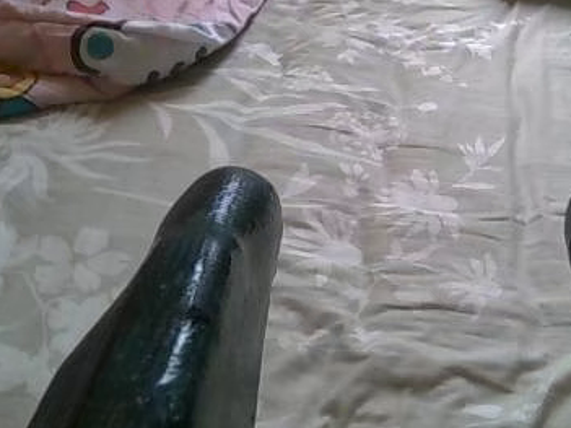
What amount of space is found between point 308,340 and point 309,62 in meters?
0.408

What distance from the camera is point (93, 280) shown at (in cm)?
53.5

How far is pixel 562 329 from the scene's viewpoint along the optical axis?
0.490 metres

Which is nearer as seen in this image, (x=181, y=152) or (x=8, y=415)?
(x=8, y=415)

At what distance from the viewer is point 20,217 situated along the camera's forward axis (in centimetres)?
58.6

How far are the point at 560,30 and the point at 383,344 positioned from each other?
58.7 cm

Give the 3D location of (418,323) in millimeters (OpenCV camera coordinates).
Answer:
(102, 84, 500)

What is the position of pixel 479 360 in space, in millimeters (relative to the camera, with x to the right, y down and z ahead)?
(142, 108, 472)

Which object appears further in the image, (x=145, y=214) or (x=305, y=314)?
(x=145, y=214)

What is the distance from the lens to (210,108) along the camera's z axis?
2.340ft

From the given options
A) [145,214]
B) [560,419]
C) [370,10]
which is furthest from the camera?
[370,10]

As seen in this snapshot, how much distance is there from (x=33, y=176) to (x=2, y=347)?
188 millimetres

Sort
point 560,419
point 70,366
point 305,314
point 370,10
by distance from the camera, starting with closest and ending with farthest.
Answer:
point 70,366 → point 560,419 → point 305,314 → point 370,10

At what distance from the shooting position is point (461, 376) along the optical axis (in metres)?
0.463

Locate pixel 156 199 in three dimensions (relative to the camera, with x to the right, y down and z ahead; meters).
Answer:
(-0.114, -0.014, 0.606)

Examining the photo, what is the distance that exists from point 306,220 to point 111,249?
163mm

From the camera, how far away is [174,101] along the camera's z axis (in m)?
0.717

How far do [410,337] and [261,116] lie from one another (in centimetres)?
31.5

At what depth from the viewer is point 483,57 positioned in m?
0.796

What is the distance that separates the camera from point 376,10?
89.1 centimetres

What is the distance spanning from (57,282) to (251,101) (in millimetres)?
293

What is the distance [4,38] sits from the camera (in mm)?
696

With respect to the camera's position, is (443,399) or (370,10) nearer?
(443,399)
